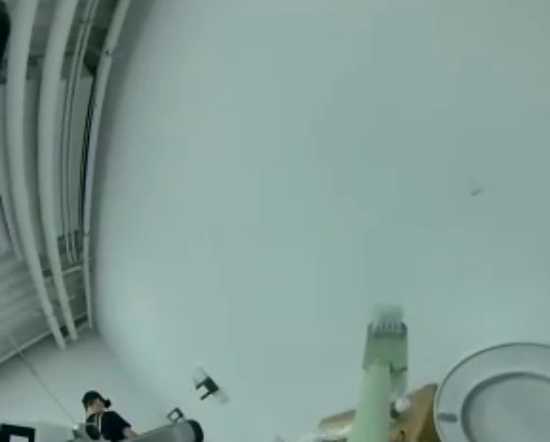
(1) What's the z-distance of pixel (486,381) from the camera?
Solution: About 0.341 m.
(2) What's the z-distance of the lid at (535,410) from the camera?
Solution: About 0.274 m.
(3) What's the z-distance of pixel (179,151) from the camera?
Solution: About 1.186 m.
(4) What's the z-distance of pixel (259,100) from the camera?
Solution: About 0.870 m.
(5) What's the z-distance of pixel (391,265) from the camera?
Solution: About 0.678 m.
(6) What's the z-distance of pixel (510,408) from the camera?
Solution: About 0.310 m.
